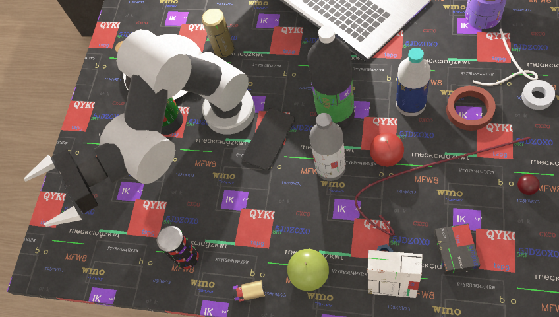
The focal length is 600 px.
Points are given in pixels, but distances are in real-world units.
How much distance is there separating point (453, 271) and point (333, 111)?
0.417m

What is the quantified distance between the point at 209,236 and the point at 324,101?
1.271 feet

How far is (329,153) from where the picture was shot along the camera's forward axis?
122.7 cm

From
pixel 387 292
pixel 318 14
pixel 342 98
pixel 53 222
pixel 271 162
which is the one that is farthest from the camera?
pixel 318 14

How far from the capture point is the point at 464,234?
122.5 centimetres

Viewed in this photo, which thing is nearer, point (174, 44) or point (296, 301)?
point (296, 301)

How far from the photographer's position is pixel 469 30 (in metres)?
1.472

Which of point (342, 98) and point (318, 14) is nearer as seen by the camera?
point (342, 98)

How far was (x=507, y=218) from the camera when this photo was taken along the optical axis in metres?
1.254

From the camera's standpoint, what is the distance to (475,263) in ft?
3.924

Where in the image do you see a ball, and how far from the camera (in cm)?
(528, 184), 123.8 cm

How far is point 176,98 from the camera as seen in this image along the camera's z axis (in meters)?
1.485

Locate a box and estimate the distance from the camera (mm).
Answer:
(456, 249), 1213 mm

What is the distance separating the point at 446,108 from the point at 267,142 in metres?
0.418

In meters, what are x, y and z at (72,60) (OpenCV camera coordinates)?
(-0.887, -0.420, 2.592)

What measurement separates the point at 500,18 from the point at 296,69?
1.655 feet

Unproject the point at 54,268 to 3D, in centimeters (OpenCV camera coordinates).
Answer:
(-50.2, 24.5, 134.8)

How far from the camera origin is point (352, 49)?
1370mm

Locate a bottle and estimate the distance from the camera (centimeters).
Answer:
(327, 148), 121.1 centimeters

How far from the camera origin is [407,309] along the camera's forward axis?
3.943 ft
